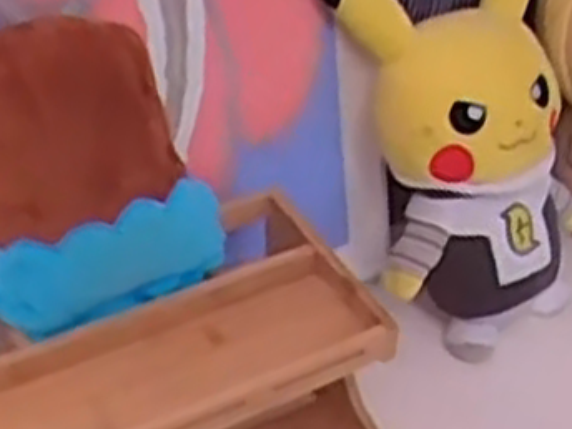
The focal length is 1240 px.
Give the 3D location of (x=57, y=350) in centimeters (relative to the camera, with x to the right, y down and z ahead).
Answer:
(-15.2, 9.1, 84.1)

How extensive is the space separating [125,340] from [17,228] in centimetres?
10.3

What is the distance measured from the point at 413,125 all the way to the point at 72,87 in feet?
0.940

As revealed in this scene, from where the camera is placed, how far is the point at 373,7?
0.978 meters

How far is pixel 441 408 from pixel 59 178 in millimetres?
387

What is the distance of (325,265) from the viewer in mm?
932

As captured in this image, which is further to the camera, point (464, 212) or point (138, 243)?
point (464, 212)

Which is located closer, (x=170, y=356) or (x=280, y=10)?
(x=170, y=356)

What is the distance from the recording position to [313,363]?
2.719ft

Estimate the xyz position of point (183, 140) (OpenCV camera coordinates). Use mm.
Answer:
(-82, -59, 1020)

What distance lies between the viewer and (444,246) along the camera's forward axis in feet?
3.382

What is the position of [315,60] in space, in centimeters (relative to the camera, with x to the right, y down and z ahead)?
(2.4, -12.4, 101.1)

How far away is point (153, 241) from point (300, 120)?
0.231 m

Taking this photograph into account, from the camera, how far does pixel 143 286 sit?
0.866 meters

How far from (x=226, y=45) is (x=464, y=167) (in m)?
0.208

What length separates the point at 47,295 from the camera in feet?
2.734

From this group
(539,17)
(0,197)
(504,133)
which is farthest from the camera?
(539,17)

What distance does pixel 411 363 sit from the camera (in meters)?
1.005

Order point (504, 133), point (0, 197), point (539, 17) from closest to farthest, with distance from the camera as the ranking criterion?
point (0, 197)
point (504, 133)
point (539, 17)

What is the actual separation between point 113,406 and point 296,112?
310mm

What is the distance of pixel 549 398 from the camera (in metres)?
1.089

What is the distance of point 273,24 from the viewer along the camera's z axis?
0.991 m

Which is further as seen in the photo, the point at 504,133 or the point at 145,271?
the point at 504,133
